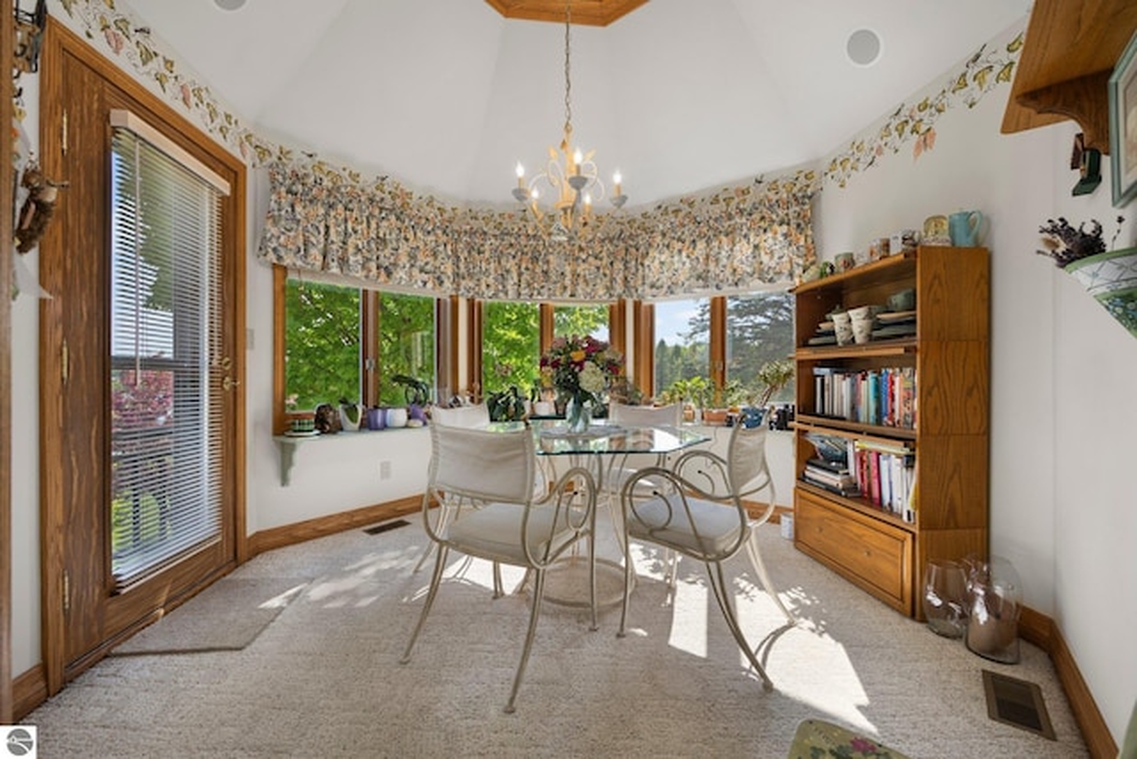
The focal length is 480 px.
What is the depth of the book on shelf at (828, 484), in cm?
262.4
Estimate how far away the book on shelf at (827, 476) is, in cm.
272.1
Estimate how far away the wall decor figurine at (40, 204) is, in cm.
123.5
